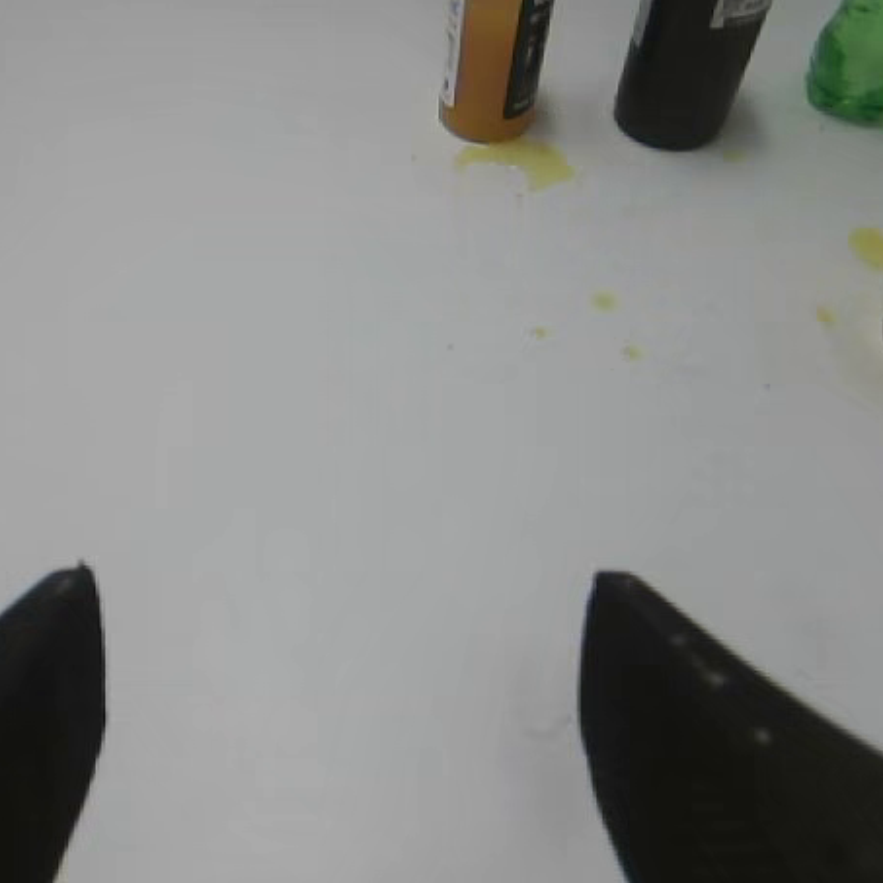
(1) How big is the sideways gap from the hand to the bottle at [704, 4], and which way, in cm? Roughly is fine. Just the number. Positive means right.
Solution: +16
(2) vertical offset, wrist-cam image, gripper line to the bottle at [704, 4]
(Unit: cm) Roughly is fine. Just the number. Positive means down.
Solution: -8
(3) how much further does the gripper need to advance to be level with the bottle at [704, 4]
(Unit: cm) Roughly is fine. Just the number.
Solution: 34
